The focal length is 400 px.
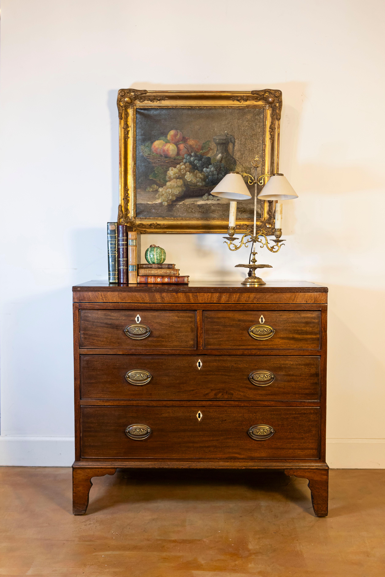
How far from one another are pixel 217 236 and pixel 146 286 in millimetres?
696

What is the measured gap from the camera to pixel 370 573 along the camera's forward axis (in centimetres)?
163

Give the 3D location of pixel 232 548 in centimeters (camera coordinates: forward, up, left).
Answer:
(176, -114, -18)

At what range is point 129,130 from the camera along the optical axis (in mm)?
2441

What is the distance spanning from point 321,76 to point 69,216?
69.4 inches

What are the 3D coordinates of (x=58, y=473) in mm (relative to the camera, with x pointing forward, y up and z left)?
(2453, -1130, 818)

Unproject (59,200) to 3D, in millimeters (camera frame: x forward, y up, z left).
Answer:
(2508, 548, 829)

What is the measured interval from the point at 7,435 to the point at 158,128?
2154mm

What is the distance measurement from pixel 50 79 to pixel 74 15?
0.40m

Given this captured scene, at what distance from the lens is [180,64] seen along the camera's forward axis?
244 cm

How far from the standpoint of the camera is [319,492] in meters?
1.99

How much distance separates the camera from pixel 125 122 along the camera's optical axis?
243cm

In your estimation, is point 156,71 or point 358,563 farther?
point 156,71

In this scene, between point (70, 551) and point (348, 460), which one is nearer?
point (70, 551)

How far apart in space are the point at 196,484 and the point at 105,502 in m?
0.51

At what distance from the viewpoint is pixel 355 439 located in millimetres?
2523

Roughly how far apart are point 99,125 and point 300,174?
1272 mm

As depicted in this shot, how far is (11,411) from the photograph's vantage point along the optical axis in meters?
2.58

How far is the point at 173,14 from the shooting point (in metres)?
2.41

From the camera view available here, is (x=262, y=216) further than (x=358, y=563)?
Yes

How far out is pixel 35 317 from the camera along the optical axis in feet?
8.39
